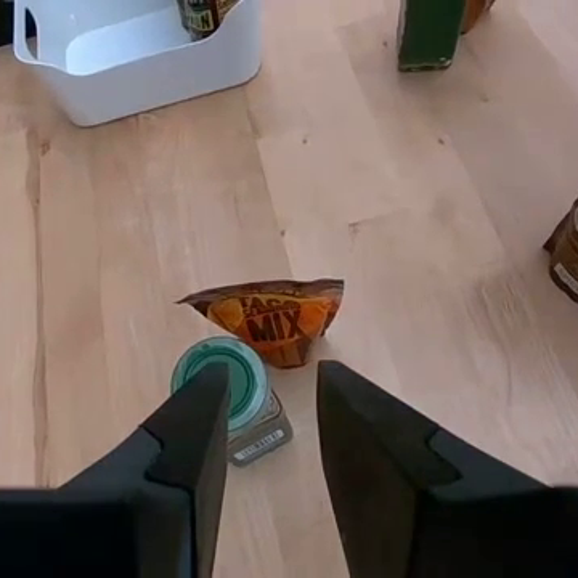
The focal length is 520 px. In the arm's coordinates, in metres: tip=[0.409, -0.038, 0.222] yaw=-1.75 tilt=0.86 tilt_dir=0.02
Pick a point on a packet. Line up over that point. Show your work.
Packet: pixel (278, 313)
Where the gripper would land: (329, 493)
Error right in the image ≈ -0.017 m
Error up in the image ≈ 0.088 m
Image right, in the arm's axes = (cos(yaw), sin(yaw)) = (cos(-1.75), sin(-1.75)) = (-0.178, -0.984)
Image up, in the arm's axes = (-sin(yaw), cos(yaw)) = (0.984, -0.178)
Move = error right × image right + error up × image up = -0.017 × (-0.178, -0.984) + 0.088 × (0.984, -0.178) = (0.090, 0.001) m
Goal = tip + move = (0.409, -0.038) + (0.090, 0.001) = (0.499, -0.037) m
Length of the move = √(0.090² + 0.001²) = 0.090 m
Already lined up (within 0.02 m)? 0.090 ≥ 0.02, so no
